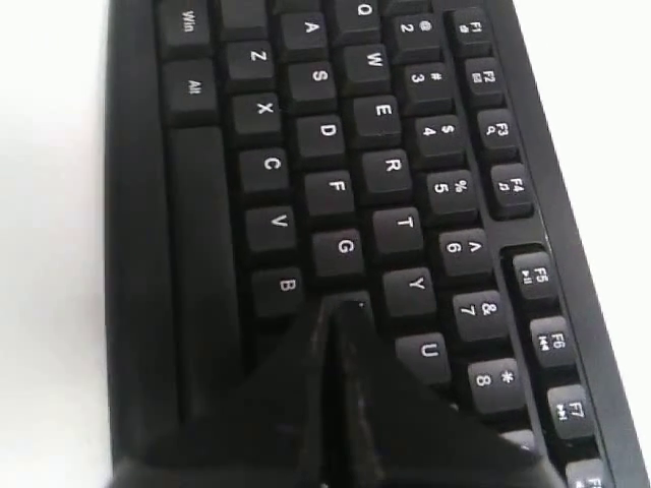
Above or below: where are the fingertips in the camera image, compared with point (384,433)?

above

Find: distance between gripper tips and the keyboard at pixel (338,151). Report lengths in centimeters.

6.8

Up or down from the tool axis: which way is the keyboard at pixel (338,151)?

up

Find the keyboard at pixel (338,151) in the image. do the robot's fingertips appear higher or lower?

lower

